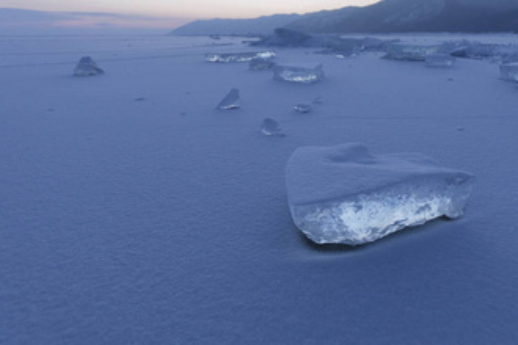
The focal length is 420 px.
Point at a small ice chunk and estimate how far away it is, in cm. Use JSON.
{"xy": [368, 192], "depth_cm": 127.9}
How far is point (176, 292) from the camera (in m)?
1.124
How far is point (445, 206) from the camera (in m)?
1.436
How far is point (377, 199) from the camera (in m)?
1.296
